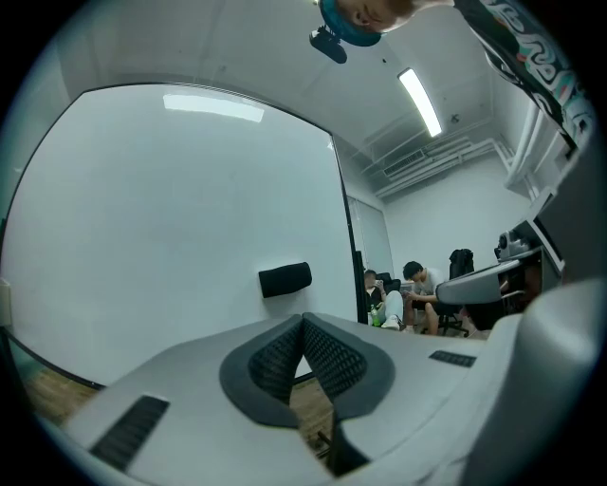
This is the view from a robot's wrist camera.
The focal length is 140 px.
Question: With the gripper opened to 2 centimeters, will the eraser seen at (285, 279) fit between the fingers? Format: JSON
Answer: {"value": false}

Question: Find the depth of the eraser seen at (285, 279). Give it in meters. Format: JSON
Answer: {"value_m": 0.270}

